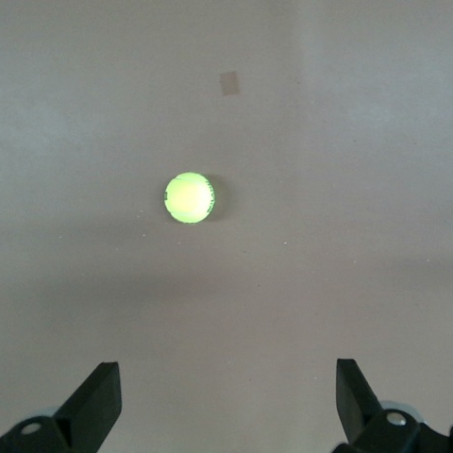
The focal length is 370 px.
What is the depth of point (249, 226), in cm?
54.7
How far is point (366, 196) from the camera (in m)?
0.539
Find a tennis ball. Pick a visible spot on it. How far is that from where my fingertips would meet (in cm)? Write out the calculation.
Where the fingertips would meet: at (230, 368), depth ≈ 16.4 cm
Tennis ball: at (189, 192), depth ≈ 49.0 cm
Forward = object depth - fingertip depth = 49.0 - 16.4 = 32.6 cm
Right of the fingertips ≈ -7.6 cm
Down from the fingertips ≈ -11.3 cm
Total distance = √(forward² + right² + down²) = √(32.6² + (-7.6)² + (-11.3)²) = 35.3 cm
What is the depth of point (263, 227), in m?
0.547
